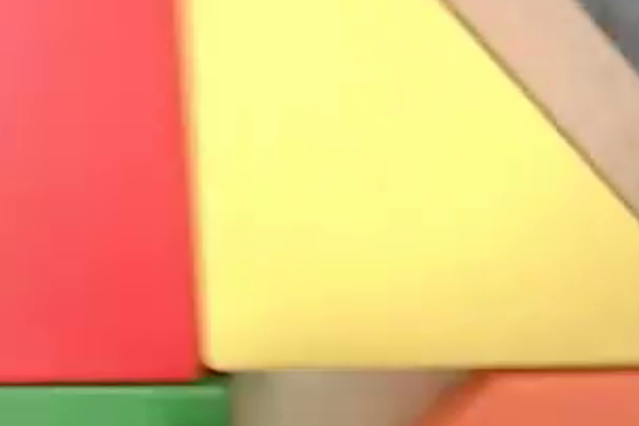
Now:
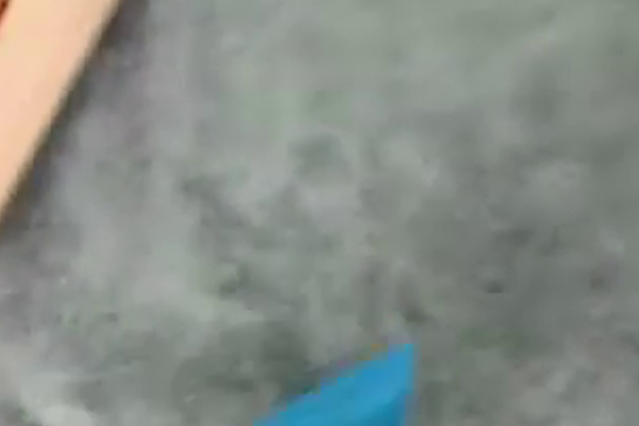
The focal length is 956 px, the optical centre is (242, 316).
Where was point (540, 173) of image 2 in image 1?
out of view
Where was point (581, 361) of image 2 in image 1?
out of view
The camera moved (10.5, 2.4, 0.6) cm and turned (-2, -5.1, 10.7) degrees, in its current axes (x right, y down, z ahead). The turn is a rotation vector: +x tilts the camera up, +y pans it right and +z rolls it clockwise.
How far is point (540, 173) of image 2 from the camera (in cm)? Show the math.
Match in image 1: out of view, so can't triangulate
Depth ~ 12.7 cm
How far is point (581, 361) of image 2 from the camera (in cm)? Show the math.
Match in image 1: out of view, so can't triangulate
Depth ~ 13.9 cm
